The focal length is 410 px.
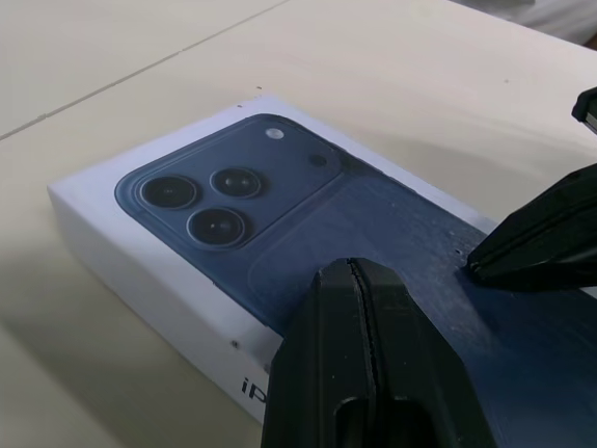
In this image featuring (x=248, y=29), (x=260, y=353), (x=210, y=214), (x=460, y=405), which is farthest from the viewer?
(x=248, y=29)

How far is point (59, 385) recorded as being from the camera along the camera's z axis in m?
0.104

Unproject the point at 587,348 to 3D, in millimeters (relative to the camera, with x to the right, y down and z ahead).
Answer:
(82, 35, 111)

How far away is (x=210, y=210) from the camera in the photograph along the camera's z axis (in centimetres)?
11.8

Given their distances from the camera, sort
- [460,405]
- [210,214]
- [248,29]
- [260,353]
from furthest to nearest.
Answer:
[248,29], [210,214], [260,353], [460,405]

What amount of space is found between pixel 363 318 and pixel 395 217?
6.8 centimetres

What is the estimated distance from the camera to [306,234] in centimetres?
12.0

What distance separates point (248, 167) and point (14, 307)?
3.10 inches

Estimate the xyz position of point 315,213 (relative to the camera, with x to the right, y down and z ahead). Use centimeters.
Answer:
(0.5, -0.3, 12.7)

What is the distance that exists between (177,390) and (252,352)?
33 millimetres

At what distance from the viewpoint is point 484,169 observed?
215 millimetres

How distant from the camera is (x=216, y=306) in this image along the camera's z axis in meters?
0.096

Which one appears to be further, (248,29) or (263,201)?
(248,29)

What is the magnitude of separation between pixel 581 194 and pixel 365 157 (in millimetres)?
70

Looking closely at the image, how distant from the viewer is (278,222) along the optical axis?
4.73 inches

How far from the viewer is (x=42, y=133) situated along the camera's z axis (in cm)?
17.2

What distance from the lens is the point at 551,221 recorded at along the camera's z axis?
11.1 centimetres

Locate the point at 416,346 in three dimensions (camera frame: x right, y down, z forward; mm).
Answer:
(19, 19, 63)

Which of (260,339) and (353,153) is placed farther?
(353,153)

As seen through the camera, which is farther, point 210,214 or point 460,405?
point 210,214

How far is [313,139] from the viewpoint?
0.153m

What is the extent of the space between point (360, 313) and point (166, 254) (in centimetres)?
5.6

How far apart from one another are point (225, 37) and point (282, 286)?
0.222 meters
